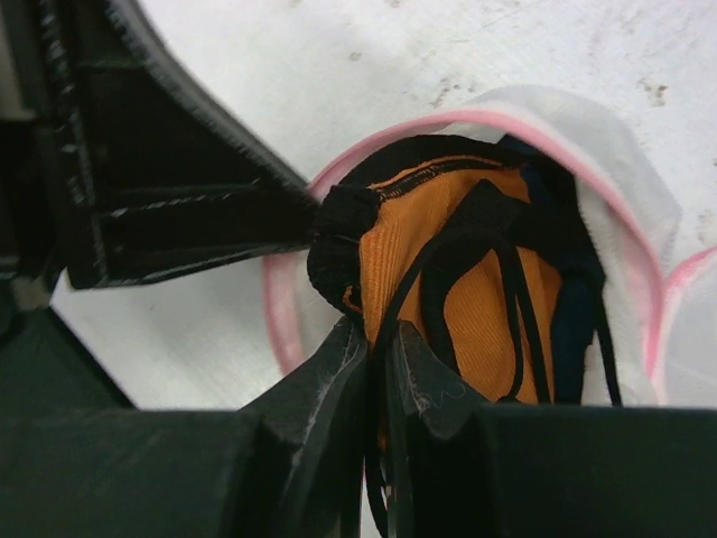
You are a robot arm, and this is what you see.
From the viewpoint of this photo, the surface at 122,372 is 286 mm away.
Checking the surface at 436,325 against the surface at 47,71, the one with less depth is the surface at 47,71.
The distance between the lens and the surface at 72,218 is 132 mm.
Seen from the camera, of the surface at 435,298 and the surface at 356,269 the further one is the surface at 435,298.
